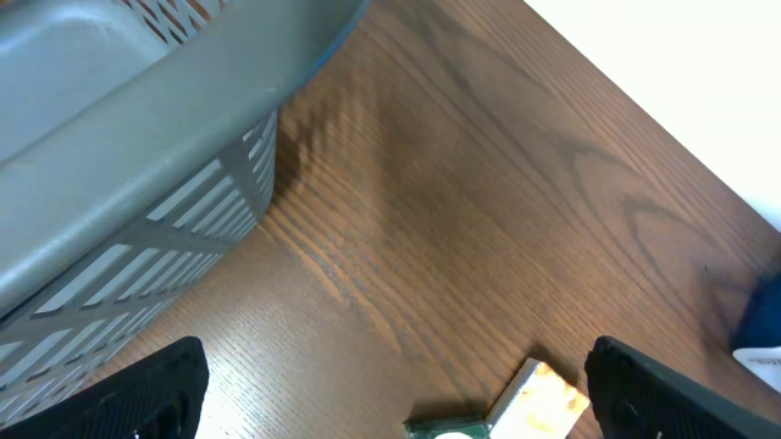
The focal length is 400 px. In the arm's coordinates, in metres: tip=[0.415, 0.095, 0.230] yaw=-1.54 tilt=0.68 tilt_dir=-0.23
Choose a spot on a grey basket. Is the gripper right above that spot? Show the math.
Grey basket: at (137, 165)
Going straight down, the gripper lands at: (331, 316)
Offset right in the picture ≈ -0.055 m
Offset up in the picture ≈ 0.041 m
Picture right, in the arm's axes = (cos(yaw), sin(yaw)) = (cos(-1.54), sin(-1.54)) = (0.031, -1.000)
Picture up, in the arm's axes = (-sin(yaw), cos(yaw)) = (1.000, 0.031)
Move = offset right × picture right + offset up × picture up = -0.055 × (0.031, -1.000) + 0.041 × (1.000, 0.031) = (0.039, 0.056) m
Goal = tip + move = (0.415, 0.095) + (0.039, 0.056) = (0.454, 0.151) m
Distance to move = √(0.039² + 0.056²) = 0.068 m
Lined up (within 0.02 m)? 0.068 ≥ 0.02, so no
